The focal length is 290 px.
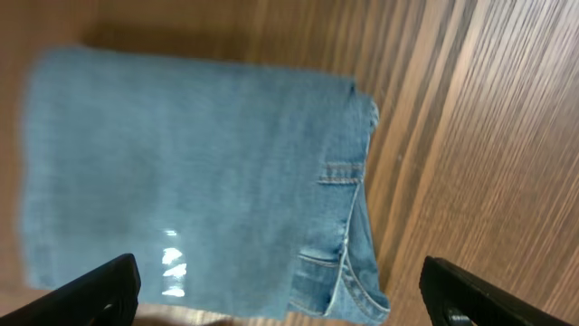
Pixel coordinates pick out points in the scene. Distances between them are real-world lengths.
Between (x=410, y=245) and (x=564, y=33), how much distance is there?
169mm

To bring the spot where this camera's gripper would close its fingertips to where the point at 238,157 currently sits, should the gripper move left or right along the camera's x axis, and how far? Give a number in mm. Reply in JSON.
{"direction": "left", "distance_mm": 28}

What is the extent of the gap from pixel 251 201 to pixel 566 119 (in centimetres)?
21.2

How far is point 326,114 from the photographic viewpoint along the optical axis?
0.530 ft

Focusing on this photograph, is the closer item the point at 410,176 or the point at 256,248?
the point at 256,248

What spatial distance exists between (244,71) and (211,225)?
0.096m

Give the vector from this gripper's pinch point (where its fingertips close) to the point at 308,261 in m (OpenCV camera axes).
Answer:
(0.013, 0.024, 0.080)

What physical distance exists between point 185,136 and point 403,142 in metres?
0.146

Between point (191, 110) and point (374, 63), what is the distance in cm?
12.3

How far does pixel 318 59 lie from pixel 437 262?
0.152m

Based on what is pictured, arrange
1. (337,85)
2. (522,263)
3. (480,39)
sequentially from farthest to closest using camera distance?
(522,263), (480,39), (337,85)

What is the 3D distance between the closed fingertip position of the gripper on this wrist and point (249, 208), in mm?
83

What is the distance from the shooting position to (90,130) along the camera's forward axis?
17.9 centimetres

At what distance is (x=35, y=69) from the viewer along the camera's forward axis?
6.98 inches

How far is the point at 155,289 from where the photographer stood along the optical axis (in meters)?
0.202

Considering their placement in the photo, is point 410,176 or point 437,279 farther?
point 410,176

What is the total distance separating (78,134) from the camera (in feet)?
0.589

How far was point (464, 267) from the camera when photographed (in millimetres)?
218

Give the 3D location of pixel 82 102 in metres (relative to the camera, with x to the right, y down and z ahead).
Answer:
(-0.124, -0.036, 0.177)

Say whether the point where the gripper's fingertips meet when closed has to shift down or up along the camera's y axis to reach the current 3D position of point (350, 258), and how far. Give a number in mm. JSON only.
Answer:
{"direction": "down", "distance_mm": 36}

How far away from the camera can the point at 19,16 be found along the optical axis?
21.6 centimetres

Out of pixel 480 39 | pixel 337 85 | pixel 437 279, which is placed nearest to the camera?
pixel 437 279

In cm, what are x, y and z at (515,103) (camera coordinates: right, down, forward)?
(15.2, -3.9, 19.3)

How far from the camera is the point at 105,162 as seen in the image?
0.595ft

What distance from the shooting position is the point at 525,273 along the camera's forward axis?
0.214m

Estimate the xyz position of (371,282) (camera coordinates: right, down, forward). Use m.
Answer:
(0.062, 0.088, 0.215)

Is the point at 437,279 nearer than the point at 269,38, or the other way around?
the point at 437,279
